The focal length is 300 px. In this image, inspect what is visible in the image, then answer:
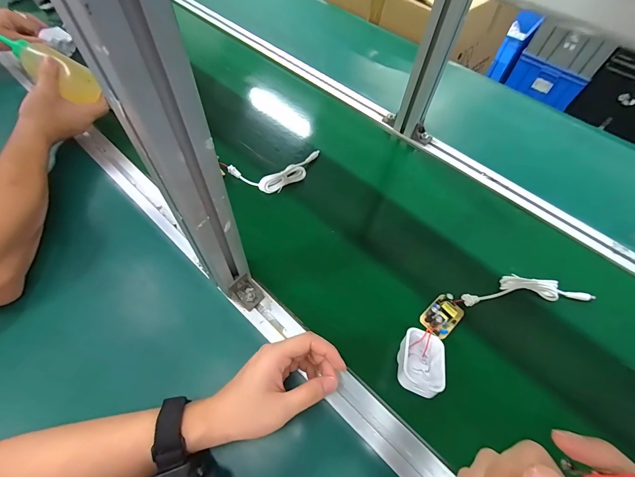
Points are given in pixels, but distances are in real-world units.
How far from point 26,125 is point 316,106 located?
18.79 inches

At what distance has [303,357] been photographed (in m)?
0.34

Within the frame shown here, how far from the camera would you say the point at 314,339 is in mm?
305

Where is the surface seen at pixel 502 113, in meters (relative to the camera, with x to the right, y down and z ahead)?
(0.364, -0.245, 0.595)

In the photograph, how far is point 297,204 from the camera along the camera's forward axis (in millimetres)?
489

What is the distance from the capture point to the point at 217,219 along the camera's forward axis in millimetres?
275

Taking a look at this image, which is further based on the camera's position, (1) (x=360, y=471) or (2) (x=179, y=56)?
(1) (x=360, y=471)

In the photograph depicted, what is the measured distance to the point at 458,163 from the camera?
22.24 inches

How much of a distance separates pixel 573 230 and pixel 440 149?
26.0 centimetres

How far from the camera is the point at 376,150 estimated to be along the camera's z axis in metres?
0.67

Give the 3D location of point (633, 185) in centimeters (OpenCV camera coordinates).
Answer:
(51.0, -8.6, 48.8)

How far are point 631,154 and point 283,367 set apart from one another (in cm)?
62.9

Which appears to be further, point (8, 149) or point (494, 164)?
point (494, 164)

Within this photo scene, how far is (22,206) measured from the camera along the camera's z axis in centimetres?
38.4

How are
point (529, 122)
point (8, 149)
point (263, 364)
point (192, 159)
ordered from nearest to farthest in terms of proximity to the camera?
point (192, 159) → point (263, 364) → point (8, 149) → point (529, 122)

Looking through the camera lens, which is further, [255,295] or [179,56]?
[255,295]

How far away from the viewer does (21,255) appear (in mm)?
384

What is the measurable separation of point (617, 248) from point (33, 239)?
2.840 feet

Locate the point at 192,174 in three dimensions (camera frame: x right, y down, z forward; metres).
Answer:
(-0.091, -0.047, 0.221)

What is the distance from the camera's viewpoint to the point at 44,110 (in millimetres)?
448

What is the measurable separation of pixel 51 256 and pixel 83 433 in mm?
275

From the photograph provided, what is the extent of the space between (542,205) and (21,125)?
0.84 meters

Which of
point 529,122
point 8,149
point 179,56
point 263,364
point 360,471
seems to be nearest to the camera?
point 179,56
